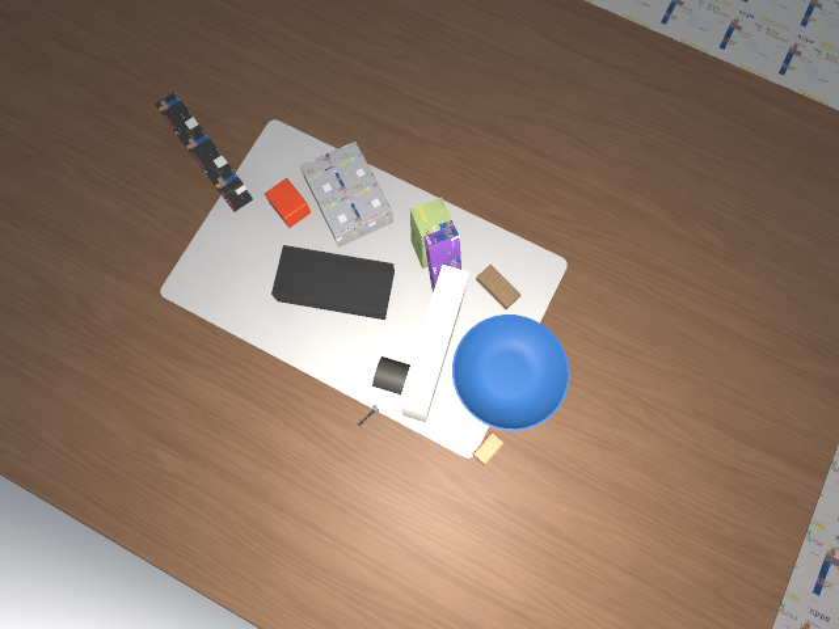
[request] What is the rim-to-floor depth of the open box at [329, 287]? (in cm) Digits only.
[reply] 4.0
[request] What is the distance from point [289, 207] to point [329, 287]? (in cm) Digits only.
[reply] 13.7
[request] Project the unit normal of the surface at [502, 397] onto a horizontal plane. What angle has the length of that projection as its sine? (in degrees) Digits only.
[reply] 2
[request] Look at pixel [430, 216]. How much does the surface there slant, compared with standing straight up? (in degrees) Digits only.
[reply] 90
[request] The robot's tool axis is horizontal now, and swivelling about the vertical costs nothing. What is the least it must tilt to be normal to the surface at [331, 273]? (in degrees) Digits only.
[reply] 90
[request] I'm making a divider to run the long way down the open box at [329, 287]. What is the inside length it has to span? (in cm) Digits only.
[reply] 16.6
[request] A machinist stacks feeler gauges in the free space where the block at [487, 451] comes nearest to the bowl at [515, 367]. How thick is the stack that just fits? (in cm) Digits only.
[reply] 1.2
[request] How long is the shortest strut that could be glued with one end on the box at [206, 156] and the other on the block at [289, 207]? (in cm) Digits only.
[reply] 2.7
